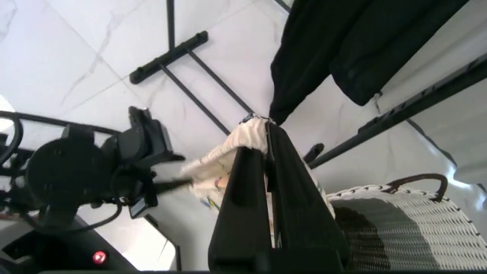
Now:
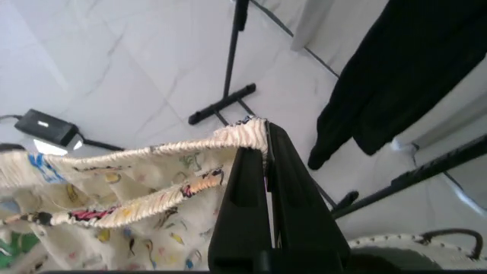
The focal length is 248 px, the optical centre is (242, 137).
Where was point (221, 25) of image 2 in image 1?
out of view
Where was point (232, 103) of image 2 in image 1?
[181, 55]
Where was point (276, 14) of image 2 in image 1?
out of view
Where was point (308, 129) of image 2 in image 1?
[269, 80]
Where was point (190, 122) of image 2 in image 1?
[132, 81]
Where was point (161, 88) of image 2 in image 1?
[91, 41]
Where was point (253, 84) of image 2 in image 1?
[205, 32]
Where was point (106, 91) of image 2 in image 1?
[15, 47]
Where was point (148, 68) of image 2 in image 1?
[70, 16]
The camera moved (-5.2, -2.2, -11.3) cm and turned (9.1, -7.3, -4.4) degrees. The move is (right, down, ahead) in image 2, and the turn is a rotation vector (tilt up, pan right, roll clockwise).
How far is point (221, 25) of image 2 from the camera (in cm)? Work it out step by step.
Match in image 1: out of view, so can't triangulate
Depth ~ 153.1 cm
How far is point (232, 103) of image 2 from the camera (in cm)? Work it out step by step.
Match in image 1: (181, 55)
Lens distortion: small
Without the rotation = (181, 55) rotated by (-9.1, 7.3, 4.4) degrees = (220, 95)
Parallax in x = 220 - 232 = -12 px
Pixels from centre = 220 - 242 = -22 px
Depth = (focal length * move right - pixels from centre * move ahead) / parallax = (248 * (-5.2) - (-22) * (-11.3)) / (-12) = (-1289.6 - 248.6) / (-12) = -1538.2 / (-12) = 128.2 cm
